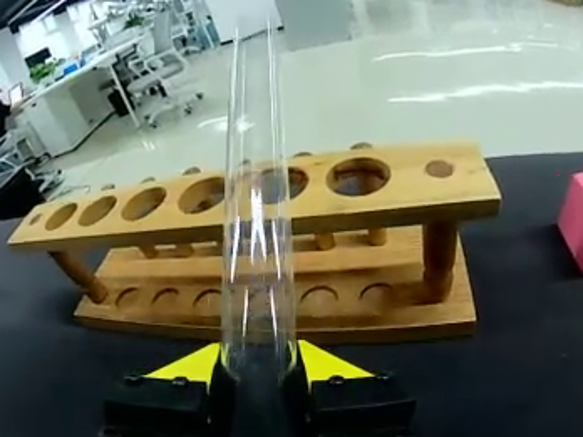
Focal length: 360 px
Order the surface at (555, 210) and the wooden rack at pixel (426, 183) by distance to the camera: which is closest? wooden rack at pixel (426, 183)
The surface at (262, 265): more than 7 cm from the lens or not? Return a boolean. true
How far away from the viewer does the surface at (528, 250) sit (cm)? 16.9
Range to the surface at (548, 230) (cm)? 17.4
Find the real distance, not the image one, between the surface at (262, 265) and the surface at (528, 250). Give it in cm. 16.0
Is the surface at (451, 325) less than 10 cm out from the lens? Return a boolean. false
